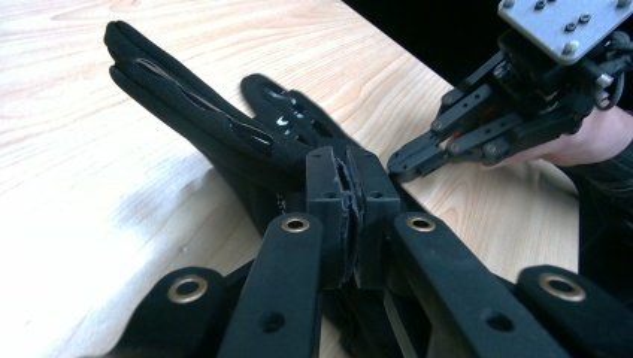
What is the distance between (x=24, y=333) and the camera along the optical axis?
12.6 centimetres

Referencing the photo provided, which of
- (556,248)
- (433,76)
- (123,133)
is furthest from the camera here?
(433,76)

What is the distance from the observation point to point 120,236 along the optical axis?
0.516 ft

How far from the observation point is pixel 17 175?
15.7 cm

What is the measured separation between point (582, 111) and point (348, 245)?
196 mm

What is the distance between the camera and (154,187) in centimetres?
17.8

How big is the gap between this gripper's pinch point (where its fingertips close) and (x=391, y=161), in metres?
0.133

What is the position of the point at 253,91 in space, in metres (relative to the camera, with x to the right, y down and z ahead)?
(-0.047, -0.065, 0.240)

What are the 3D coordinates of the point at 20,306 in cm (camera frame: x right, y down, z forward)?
(-11.9, 5.1, 13.0)

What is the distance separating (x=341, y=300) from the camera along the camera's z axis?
0.549ft

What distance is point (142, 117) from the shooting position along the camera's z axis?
201 millimetres

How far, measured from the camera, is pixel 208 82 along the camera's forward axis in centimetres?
24.1

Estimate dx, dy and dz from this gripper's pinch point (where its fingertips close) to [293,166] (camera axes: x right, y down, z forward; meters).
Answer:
(-0.018, -0.012, 0.011)

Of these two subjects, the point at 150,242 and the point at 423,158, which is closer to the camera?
the point at 150,242

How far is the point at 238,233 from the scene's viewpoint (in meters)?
0.181

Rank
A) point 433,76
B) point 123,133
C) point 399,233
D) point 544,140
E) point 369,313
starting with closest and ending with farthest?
point 399,233, point 369,313, point 123,133, point 544,140, point 433,76

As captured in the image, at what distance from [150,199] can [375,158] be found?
0.416 ft

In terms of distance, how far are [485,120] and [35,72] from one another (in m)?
0.302

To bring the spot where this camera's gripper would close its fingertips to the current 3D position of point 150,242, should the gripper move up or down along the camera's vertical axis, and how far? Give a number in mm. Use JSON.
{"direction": "down", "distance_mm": 24}

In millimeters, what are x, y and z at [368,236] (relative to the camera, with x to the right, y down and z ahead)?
(14, 15, 87)

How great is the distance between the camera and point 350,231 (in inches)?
3.63

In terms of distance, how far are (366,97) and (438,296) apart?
11.08 inches

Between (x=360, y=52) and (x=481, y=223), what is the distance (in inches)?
8.75

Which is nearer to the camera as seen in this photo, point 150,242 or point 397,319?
point 397,319

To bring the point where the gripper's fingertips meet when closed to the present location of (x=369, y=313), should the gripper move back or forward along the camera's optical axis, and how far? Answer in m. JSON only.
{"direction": "forward", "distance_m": 0.044}

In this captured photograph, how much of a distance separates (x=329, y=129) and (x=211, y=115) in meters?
0.135
